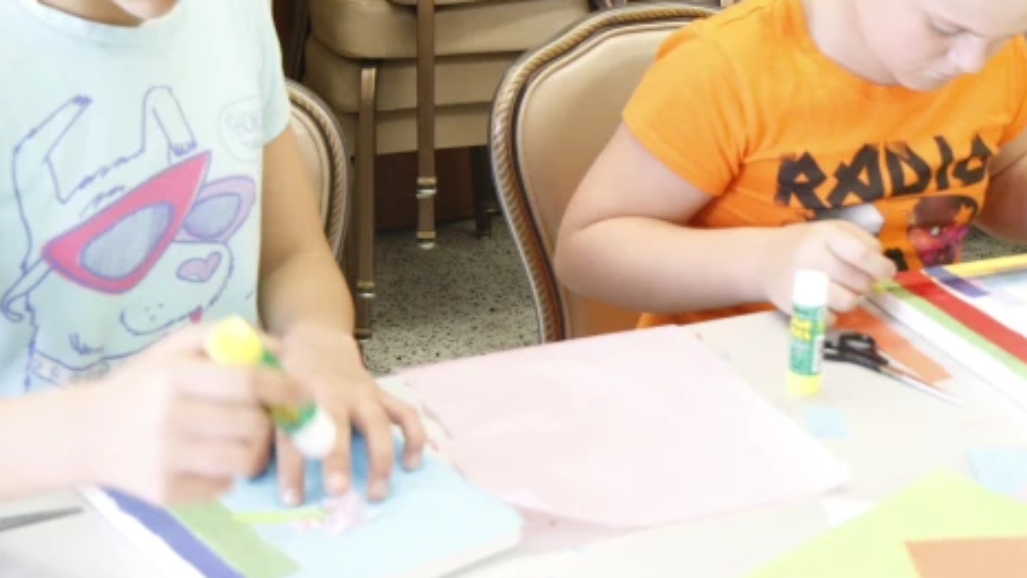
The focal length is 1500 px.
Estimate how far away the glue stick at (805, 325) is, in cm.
103.4
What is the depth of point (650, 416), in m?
0.962
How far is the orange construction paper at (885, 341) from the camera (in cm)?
111.9
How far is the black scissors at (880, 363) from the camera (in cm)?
109.0
